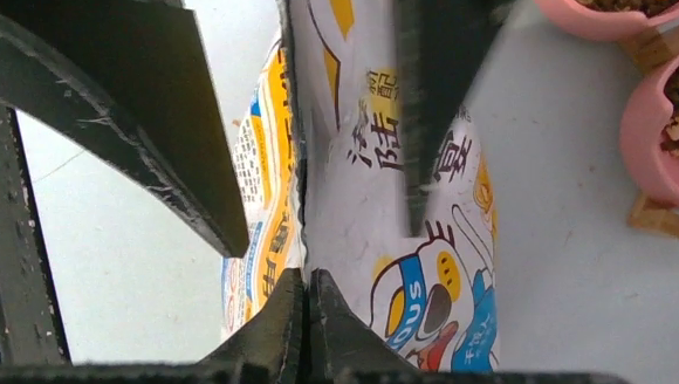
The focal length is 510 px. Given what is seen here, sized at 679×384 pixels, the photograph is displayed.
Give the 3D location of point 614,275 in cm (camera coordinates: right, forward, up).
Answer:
(21.7, 40.6, -6.7)

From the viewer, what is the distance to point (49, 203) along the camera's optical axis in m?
0.417

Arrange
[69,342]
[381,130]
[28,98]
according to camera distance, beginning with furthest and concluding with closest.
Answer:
[69,342]
[381,130]
[28,98]

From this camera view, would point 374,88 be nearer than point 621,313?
Yes

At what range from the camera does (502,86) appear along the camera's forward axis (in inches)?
16.11

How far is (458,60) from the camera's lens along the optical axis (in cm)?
8.4

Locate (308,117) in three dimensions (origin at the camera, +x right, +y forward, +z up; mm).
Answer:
(-9, 148, 21)

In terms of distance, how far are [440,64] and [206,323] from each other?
37.7 cm

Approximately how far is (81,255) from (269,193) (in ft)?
1.026

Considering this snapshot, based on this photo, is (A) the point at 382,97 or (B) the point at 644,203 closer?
(A) the point at 382,97

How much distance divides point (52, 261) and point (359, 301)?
0.357m

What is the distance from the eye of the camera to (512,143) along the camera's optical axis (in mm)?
409

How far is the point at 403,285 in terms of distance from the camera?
0.629 feet

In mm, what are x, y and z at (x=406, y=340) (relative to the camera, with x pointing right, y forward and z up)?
(26, 196, -58)

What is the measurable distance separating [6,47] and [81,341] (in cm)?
41.6

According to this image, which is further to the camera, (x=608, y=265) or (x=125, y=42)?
(x=608, y=265)

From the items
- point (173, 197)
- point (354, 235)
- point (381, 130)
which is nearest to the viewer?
point (173, 197)

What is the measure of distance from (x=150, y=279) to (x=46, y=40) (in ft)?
1.237

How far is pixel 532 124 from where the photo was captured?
40.9 cm

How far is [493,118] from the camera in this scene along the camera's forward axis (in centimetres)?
40.9

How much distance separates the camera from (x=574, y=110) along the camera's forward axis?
0.408 m

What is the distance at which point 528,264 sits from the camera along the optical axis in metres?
0.407

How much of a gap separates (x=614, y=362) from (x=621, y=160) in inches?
6.30
